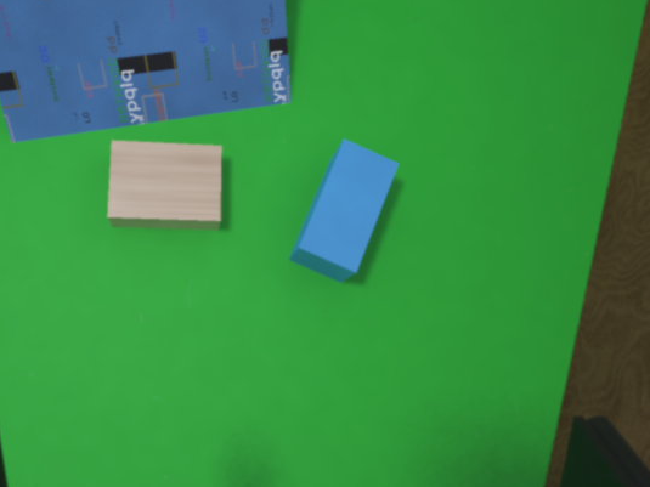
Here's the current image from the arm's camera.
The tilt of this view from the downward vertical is 17°.
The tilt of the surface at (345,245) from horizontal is 0°.
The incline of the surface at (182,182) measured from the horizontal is 0°.
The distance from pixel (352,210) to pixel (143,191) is 9.4cm.
